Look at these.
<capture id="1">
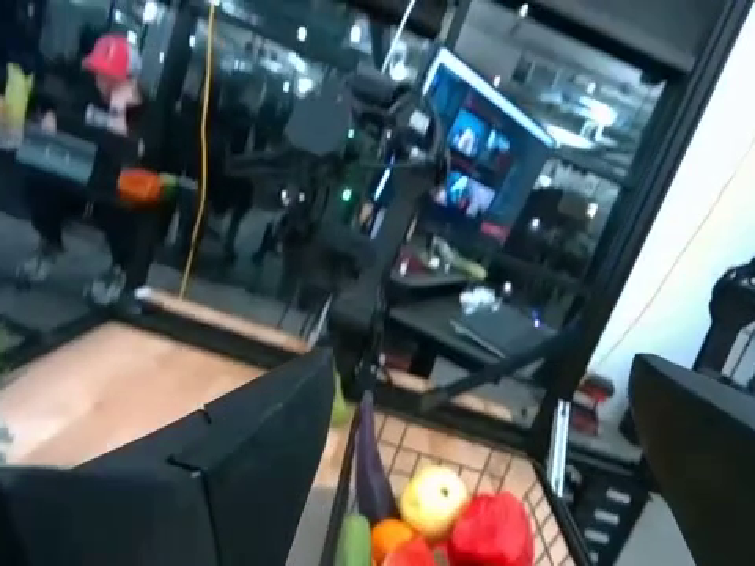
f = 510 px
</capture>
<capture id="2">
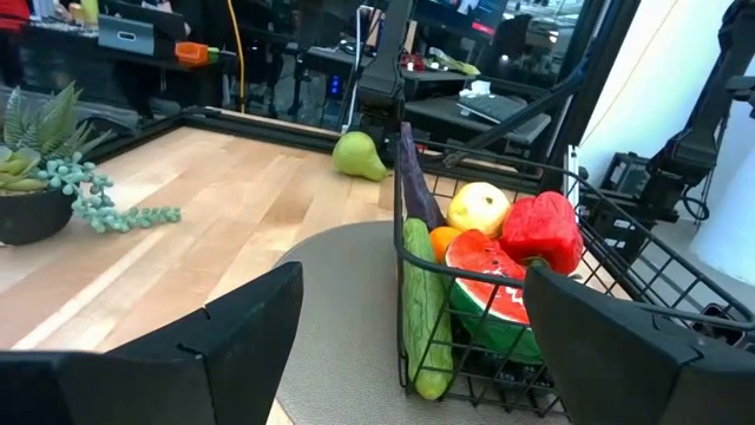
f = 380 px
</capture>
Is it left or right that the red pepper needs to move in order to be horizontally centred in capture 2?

left

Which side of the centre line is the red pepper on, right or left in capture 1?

right

